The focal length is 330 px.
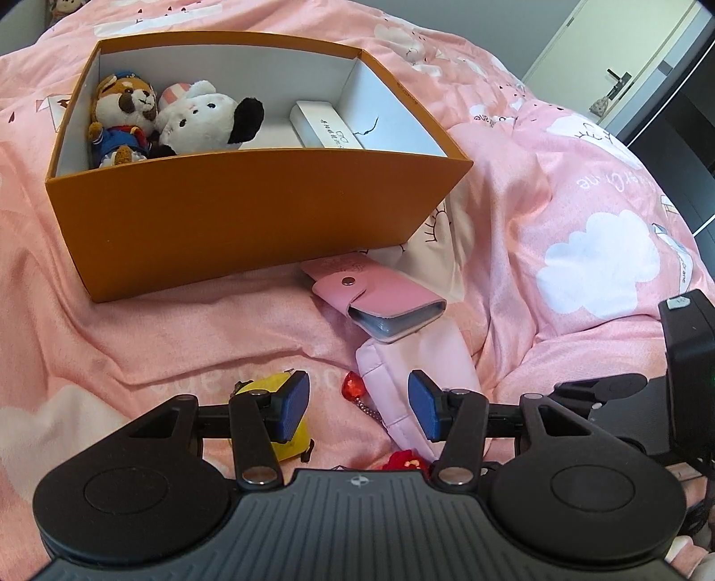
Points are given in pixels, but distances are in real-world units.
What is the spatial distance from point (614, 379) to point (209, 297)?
29.9 centimetres

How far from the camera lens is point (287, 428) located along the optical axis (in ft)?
0.332

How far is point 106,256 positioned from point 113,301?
0.156 feet

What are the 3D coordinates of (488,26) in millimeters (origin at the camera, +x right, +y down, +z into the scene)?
(875, -1841, 1555)

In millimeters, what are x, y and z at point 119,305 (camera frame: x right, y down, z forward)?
(-161, 4, 184)

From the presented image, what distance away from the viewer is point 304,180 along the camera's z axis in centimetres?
18.6

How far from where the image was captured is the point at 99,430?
0.409 ft

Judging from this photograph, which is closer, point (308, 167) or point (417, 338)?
point (308, 167)

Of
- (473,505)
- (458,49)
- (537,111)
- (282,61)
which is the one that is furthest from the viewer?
(458,49)

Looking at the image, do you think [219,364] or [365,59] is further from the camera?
[365,59]

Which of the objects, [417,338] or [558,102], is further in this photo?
[558,102]

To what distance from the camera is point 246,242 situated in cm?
21.4

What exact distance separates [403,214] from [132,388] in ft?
0.804

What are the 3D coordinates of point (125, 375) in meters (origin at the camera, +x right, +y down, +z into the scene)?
(-0.142, 0.047, 0.165)

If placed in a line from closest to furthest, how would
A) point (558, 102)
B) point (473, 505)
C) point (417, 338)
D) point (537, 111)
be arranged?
1. point (473, 505)
2. point (417, 338)
3. point (537, 111)
4. point (558, 102)

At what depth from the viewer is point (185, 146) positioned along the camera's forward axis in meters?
0.224

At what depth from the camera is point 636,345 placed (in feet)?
0.771

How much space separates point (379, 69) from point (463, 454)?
37.1 cm

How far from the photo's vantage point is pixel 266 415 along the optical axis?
0.317ft

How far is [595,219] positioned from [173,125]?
42.2 cm

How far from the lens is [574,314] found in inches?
10.88

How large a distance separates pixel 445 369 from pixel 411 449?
0.065 metres

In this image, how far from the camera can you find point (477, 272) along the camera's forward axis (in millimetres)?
331
